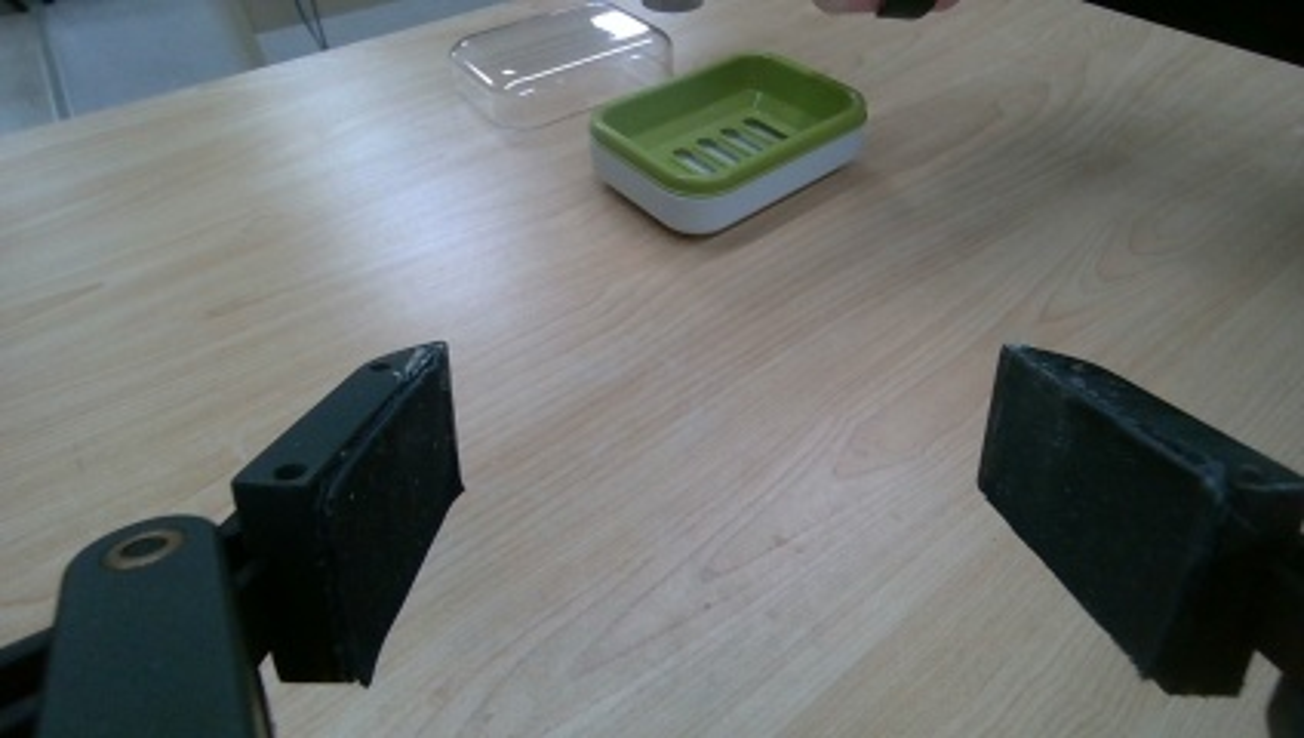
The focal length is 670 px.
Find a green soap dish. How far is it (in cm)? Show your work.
Location: (721, 139)
Opposite edges: (614, 184), (857, 95)
Span in pixels = √((857 - 614)² + (184 - 95)²) = 259 px
True span ≈ 13.5 cm
Depth = focal length · true span / span in pixels = 670 · 13.5 / 259 = 34.9 cm
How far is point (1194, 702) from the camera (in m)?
0.187
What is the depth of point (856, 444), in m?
0.247
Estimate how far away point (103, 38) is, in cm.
206.6
